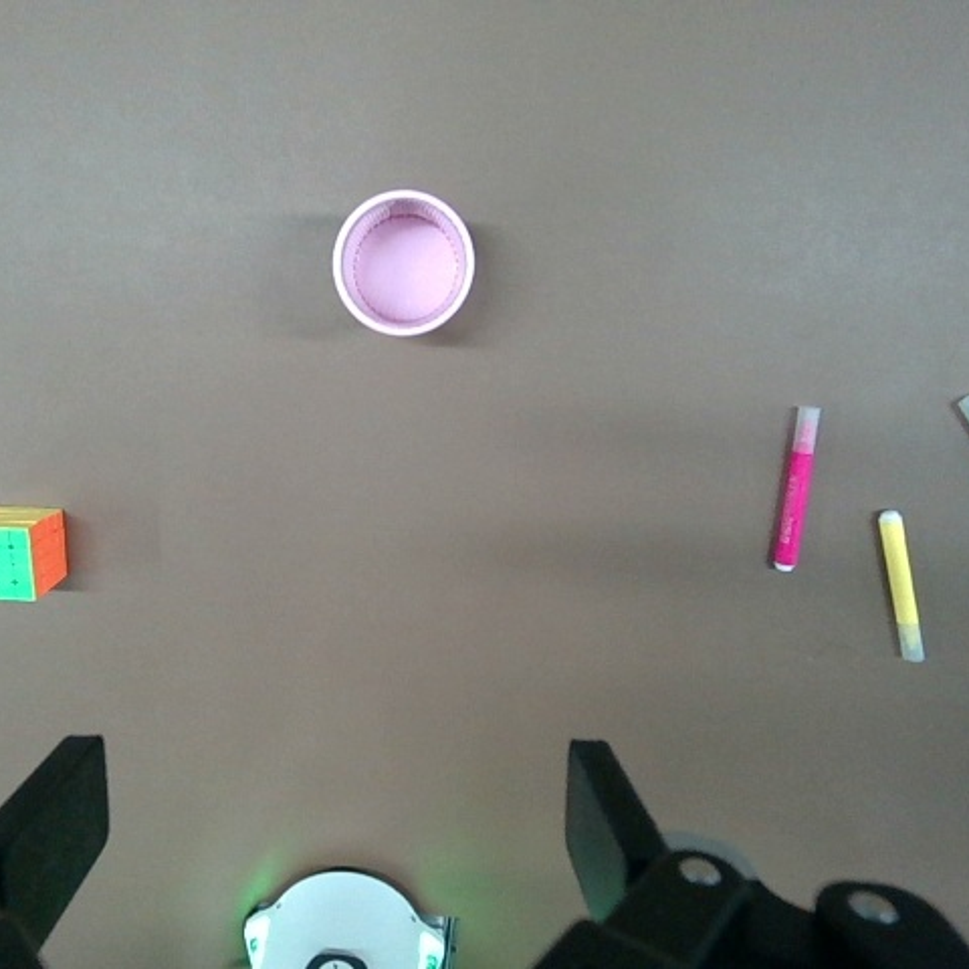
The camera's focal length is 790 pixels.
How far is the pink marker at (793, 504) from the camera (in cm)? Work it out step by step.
Actual size ≈ 13.0 cm
Edge pixels: (783, 570), (810, 407)
Size in pixels = √((810 − 783)² + (570 − 407)²) = 165 px
Distance from the camera = focal length × actual size ÷ size in pixels = 790 × 13.0 ÷ 165 = 62.2 cm
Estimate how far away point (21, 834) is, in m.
0.116
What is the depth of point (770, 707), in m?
0.658
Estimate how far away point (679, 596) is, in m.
0.638
